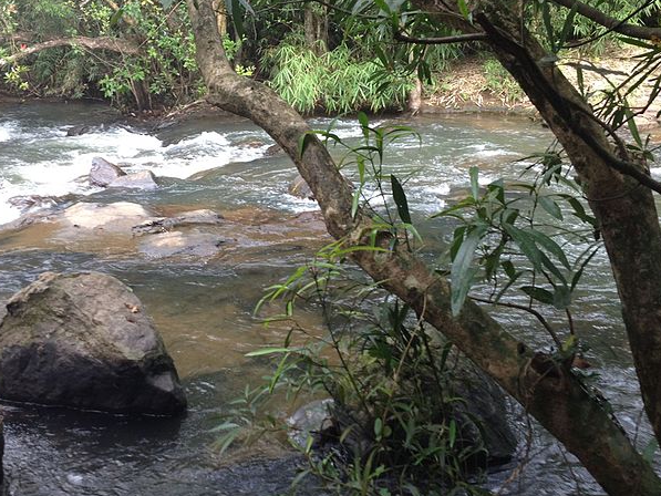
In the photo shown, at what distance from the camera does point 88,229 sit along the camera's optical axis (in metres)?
6.78

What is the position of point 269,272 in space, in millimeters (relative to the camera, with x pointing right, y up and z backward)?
(-461, -188, -5665)

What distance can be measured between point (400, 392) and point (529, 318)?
2435 millimetres

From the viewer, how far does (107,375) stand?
12.0 feet

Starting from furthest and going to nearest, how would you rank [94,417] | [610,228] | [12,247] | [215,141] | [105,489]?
[215,141] → [12,247] → [94,417] → [105,489] → [610,228]

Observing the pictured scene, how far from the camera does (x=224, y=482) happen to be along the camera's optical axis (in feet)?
10.5

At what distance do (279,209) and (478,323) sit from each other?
6.03m

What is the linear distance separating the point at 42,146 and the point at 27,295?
8098 mm

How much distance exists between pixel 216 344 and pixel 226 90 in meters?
2.61

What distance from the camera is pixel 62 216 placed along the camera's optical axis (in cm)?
722

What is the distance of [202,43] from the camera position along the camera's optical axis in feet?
7.25

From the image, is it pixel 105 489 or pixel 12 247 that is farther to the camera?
pixel 12 247

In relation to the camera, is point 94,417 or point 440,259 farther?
point 94,417

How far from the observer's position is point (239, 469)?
3.28m

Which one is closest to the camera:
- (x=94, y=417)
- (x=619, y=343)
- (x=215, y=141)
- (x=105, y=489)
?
(x=105, y=489)

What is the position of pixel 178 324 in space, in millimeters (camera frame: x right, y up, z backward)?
(-963, -488, -4734)

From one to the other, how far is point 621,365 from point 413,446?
94.9 inches

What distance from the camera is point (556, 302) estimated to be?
5.23 feet

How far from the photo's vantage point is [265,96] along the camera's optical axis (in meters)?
2.02

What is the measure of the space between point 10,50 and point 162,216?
22.4 feet

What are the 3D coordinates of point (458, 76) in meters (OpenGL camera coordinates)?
(2.36, 3.16, -13.95)

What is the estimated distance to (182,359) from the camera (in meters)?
4.27

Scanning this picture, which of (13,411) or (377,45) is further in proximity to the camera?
(13,411)
